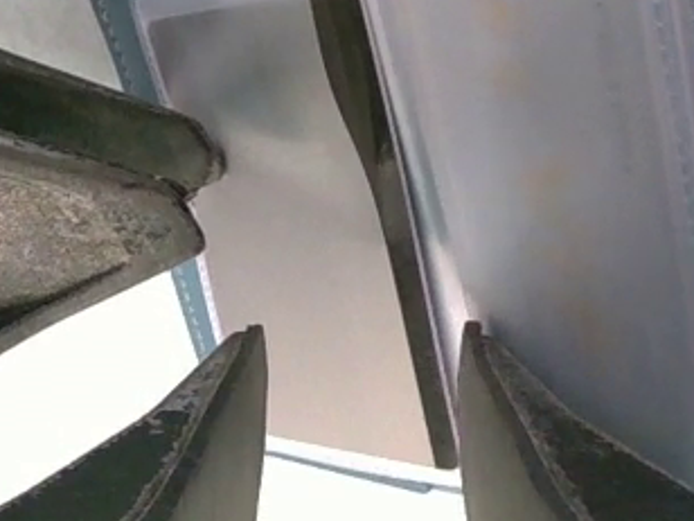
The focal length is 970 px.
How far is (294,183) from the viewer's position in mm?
178

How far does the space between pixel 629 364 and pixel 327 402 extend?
82mm

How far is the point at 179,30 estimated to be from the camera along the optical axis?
0.181 m

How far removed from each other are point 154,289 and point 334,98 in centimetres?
8.9

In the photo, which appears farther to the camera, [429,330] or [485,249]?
[429,330]

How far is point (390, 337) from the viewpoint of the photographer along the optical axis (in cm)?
18.0

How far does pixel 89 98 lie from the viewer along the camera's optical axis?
0.178 meters

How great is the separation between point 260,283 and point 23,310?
5.1cm

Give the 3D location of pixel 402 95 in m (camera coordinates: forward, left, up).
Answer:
(0.150, -0.009, 0.026)

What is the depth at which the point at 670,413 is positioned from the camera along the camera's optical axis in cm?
13.2

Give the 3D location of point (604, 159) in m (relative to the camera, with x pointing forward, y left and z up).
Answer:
(0.125, -0.034, 0.013)

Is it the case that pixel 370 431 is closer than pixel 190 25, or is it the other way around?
pixel 190 25

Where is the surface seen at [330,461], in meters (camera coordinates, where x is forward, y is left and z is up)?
(0.214, 0.004, -0.044)

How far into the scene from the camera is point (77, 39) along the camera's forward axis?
206mm

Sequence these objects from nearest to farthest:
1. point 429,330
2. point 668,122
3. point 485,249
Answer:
point 668,122 → point 485,249 → point 429,330

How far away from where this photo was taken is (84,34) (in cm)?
20.3

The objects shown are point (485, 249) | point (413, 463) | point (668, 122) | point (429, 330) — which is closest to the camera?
point (668, 122)

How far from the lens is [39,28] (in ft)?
0.698

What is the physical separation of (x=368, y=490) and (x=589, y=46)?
0.399 feet

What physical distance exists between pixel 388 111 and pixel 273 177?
0.034m

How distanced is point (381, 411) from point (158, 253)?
60 millimetres

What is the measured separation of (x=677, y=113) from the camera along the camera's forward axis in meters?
0.115
